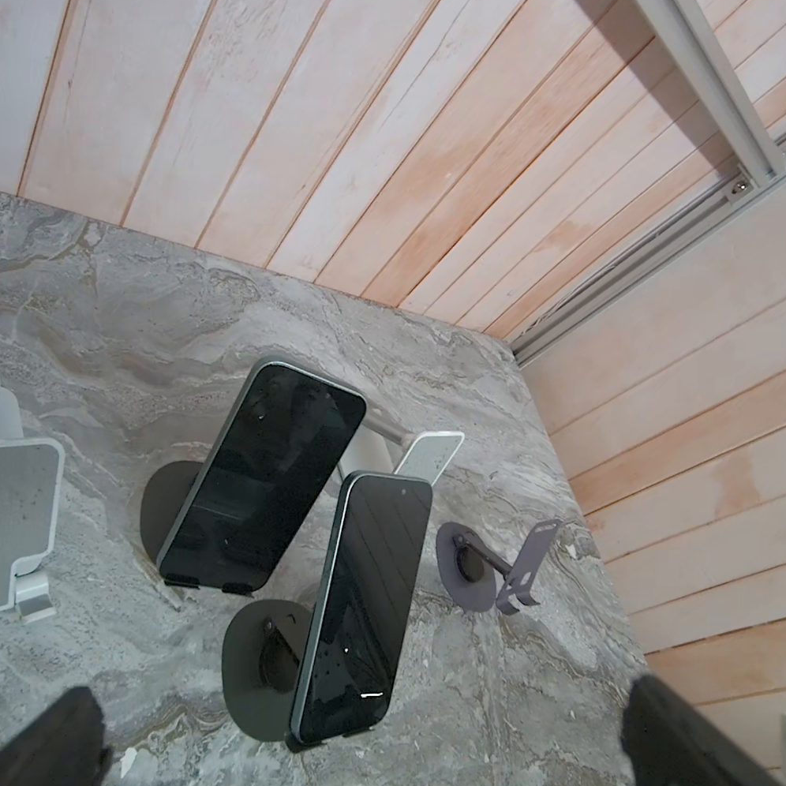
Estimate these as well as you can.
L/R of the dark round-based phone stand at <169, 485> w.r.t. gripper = left
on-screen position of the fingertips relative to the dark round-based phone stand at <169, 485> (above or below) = below
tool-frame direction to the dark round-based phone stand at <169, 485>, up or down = down
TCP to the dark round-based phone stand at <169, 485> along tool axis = 24.9 cm
